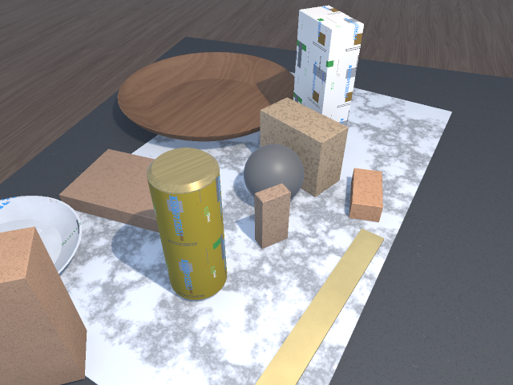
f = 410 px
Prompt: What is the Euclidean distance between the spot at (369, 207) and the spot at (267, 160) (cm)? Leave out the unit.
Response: 11.9

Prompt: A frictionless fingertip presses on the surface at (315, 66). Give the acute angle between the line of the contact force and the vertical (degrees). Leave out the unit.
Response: 90

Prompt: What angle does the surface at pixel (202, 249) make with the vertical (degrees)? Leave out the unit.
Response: 0

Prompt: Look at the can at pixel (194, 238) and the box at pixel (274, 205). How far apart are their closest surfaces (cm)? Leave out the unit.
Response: 4.3

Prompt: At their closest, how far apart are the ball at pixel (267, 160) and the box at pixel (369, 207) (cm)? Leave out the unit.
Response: 5.5

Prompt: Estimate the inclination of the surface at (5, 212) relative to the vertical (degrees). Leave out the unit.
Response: 59

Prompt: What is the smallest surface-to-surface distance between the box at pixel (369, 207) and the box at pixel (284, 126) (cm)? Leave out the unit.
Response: 1.4

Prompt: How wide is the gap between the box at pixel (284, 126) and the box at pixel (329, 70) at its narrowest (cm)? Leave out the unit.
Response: 0.9

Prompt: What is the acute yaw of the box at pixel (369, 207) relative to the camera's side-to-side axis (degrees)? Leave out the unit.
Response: 78

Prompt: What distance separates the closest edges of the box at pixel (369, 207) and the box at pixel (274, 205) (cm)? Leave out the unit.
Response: 7.5

